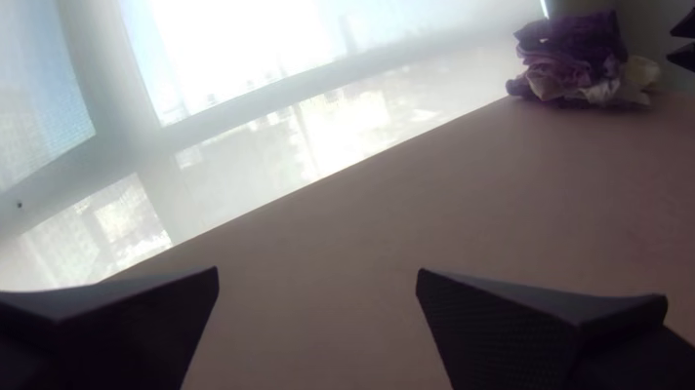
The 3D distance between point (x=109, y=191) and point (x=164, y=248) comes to 17.0 centimetres.
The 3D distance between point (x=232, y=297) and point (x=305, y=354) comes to 12.3 centimetres.
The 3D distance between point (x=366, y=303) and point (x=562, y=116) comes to 51.8 centimetres.
